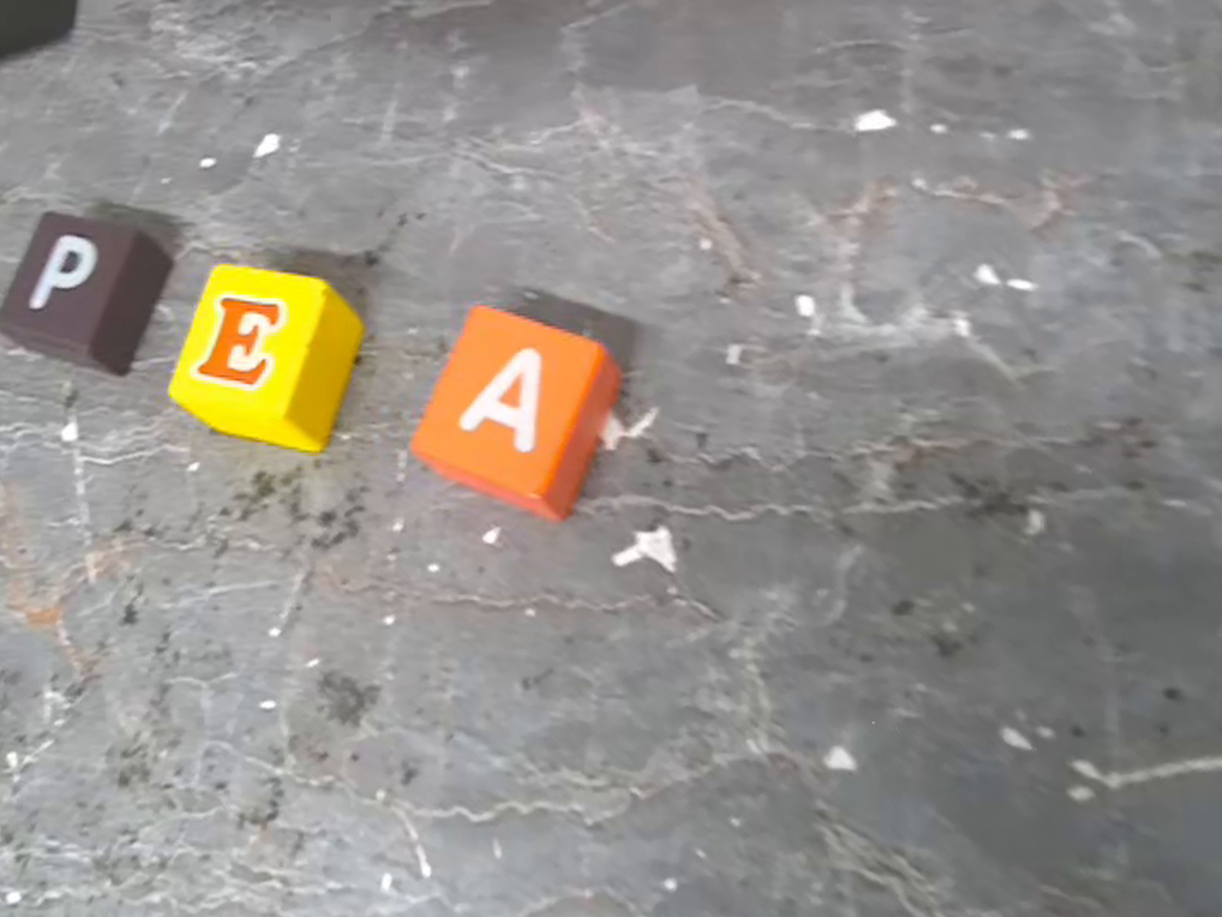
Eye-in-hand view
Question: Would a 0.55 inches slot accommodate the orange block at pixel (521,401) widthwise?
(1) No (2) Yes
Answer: 1

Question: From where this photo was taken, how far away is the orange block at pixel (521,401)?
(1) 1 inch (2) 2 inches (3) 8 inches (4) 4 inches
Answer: 3

